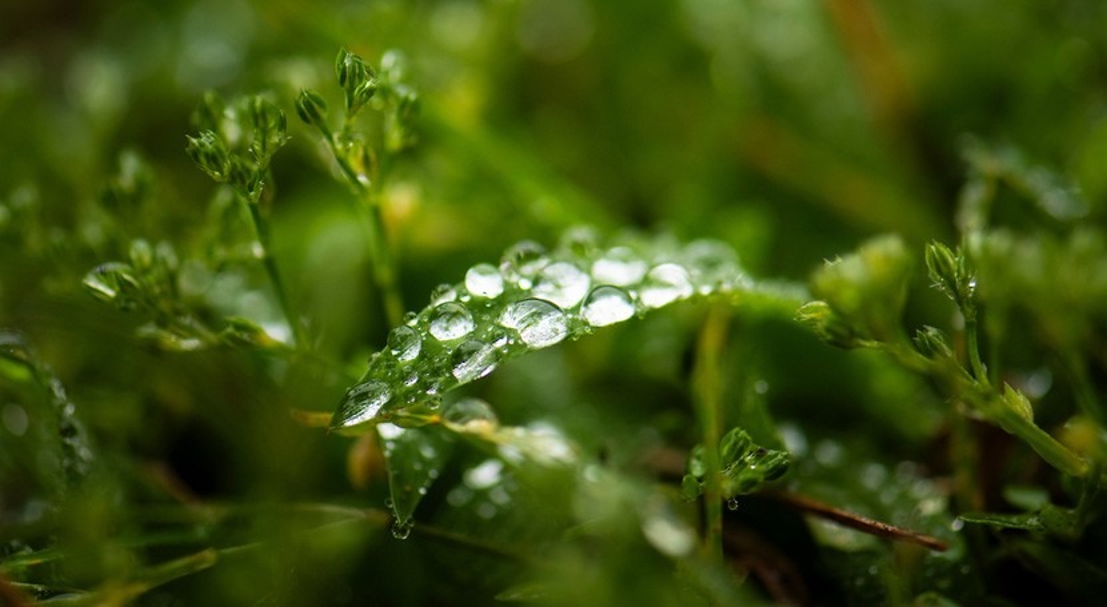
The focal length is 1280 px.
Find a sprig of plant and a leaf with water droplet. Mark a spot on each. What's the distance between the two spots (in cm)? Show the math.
Sprig of plant: pixel (931, 354), depth ≈ 8.4 cm
Leaf with water droplet: pixel (538, 312), depth ≈ 8.7 cm
Offset in the image plane ≈ 2.6 cm
Depth offset = 8.7 − 8.4 = 0.3 cm
Straight-line distance = √(offset in the image plane² + depth offset²) = √(2.6² + 0.3²) = 2.6 cm
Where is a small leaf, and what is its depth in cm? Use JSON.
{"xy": [412, 466], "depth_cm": 9.0}
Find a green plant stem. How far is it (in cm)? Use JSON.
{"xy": [711, 424], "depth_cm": 9.1}
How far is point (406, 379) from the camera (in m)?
0.083
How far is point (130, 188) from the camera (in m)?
0.102
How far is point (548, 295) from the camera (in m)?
0.089
